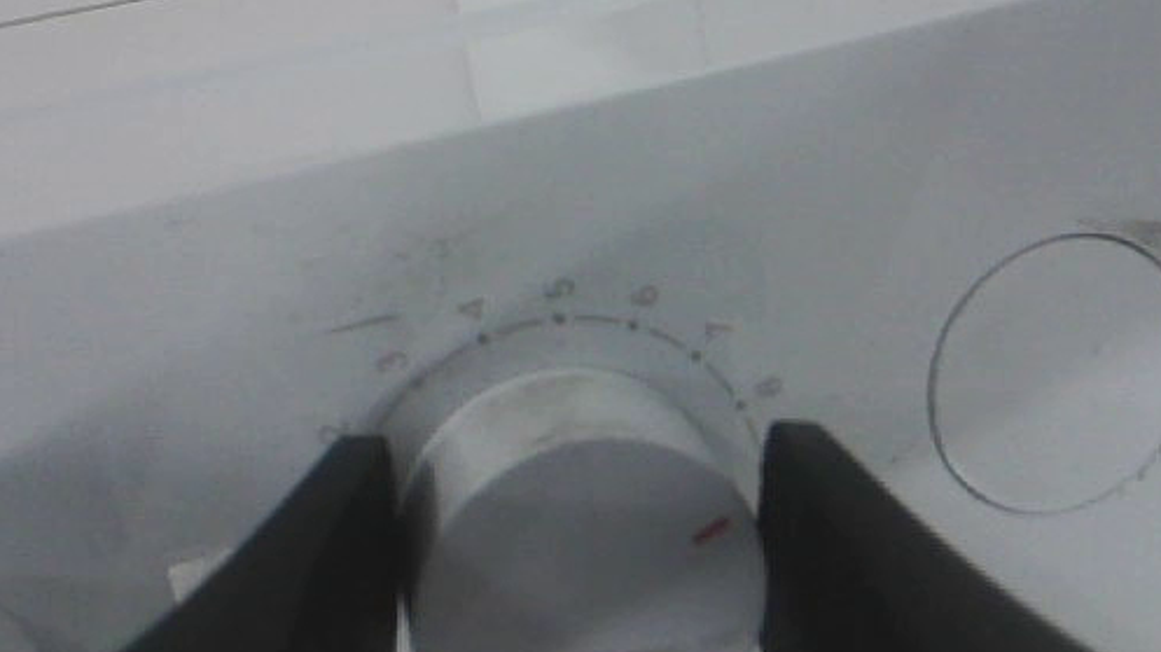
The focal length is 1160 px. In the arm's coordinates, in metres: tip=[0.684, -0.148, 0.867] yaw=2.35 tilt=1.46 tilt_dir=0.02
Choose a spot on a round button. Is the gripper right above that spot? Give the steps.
Round button: pixel (1059, 372)
Spot straight below the gripper: (558, 519)
Error right in the image ≈ -0.008 m (measured in the arm's xy plane; from this camera angle, the point appears right of the landing spot)
Error up in the image ≈ -0.009 m (measured in the arm's xy plane; from this camera angle, the point appears above the landing spot)
Image right, in the arm's axes = (cos(yaw), sin(yaw)) = (cos(2.35), sin(2.35)) = (-0.703, 0.711)
Image up, in the arm's axes = (-sin(yaw), cos(yaw)) = (-0.711, -0.703)
Move = error right × image right + error up × image up = -0.008 × (-0.703, 0.711) + (-0.009) × (-0.711, -0.703) = (0.012, 0.001) m
New position = tip + move = (0.684, -0.148) + (0.012, 0.001) = (0.696, -0.147) m
Distance to move = √(0.012² + 0.001²) = 0.012 m
Lined up (within 0.02 m)? 0.012 < 0.02, so yes
